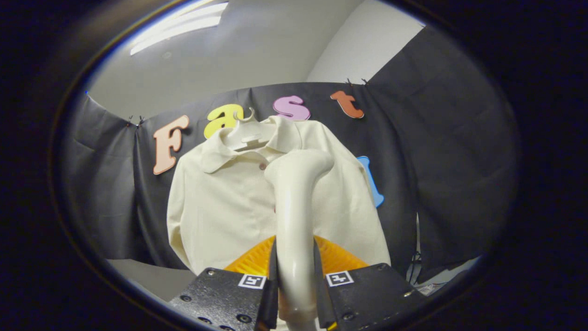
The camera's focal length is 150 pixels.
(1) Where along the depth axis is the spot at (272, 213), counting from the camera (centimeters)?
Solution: 25.9 centimeters
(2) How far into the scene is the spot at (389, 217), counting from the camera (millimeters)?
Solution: 603 millimeters
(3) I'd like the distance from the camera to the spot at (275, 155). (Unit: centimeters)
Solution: 31.6 centimeters
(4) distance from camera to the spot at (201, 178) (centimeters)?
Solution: 27.0 centimeters
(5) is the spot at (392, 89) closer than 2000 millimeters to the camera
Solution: Yes
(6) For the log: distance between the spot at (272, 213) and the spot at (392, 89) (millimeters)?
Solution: 1238 millimeters
